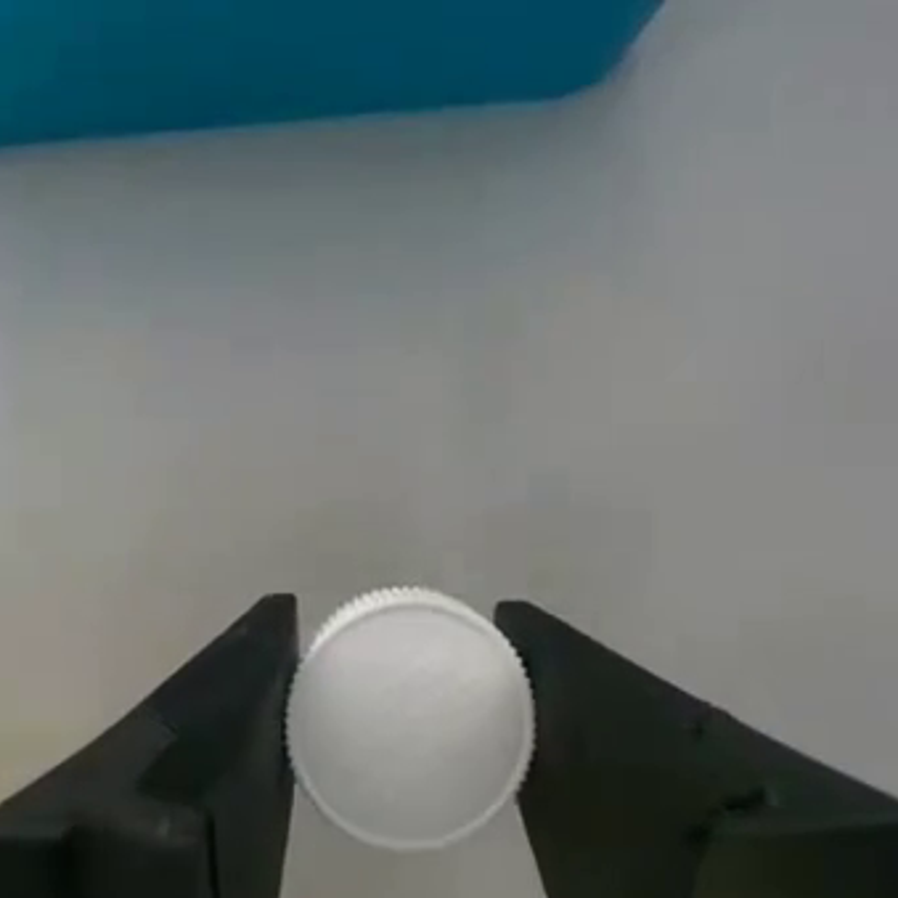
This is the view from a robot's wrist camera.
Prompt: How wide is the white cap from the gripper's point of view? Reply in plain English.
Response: The width of the white cap is 2.6 cm.

